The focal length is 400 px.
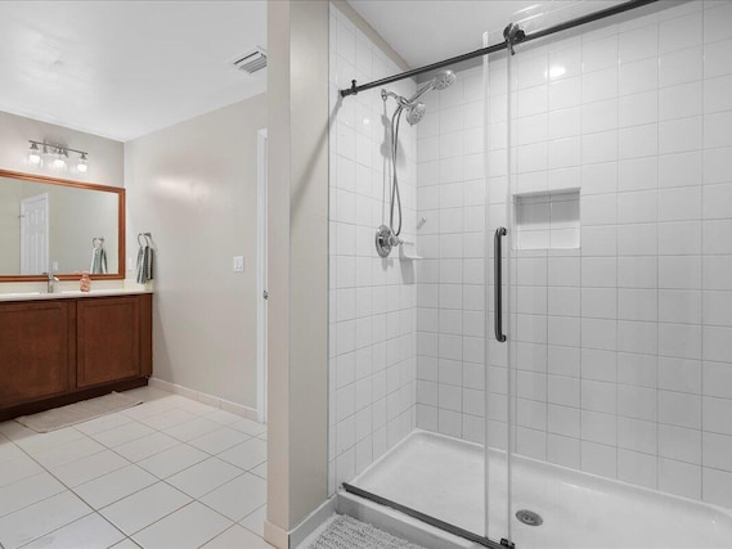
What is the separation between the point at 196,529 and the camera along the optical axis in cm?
170

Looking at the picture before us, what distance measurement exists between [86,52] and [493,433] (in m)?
3.26

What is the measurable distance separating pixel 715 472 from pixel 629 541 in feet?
1.76

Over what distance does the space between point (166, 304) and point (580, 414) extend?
131 inches

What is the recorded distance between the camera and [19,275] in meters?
3.20

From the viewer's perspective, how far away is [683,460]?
182cm

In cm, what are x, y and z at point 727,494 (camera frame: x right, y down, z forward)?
(155, 94, 174)

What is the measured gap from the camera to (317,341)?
171 centimetres

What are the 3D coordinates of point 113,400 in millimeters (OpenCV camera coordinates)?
(-2142, 1068, 3296)

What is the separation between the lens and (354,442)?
1.97 meters

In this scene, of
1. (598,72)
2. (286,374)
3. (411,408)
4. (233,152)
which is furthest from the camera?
(233,152)

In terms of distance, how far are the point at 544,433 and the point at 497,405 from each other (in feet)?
0.88

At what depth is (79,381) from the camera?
126 inches

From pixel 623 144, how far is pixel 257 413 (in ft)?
9.18

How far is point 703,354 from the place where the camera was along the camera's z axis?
5.84ft

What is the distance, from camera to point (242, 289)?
2.99m

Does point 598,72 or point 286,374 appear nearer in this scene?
point 286,374

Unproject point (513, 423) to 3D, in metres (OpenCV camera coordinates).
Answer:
(0.81, 0.82, 2.20)

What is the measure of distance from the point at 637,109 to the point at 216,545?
105 inches

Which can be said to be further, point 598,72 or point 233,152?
point 233,152

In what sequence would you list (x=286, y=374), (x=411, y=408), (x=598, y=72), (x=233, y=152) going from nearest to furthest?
(x=286, y=374) → (x=598, y=72) → (x=411, y=408) → (x=233, y=152)

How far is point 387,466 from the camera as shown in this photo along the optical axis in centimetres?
214

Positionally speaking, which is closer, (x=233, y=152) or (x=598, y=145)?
(x=598, y=145)
